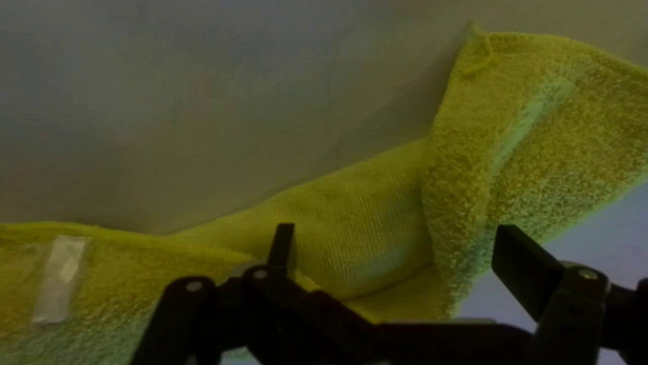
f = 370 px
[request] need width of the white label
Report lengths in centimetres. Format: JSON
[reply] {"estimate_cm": 1.4}
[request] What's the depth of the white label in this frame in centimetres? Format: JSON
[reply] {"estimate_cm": 15.9}
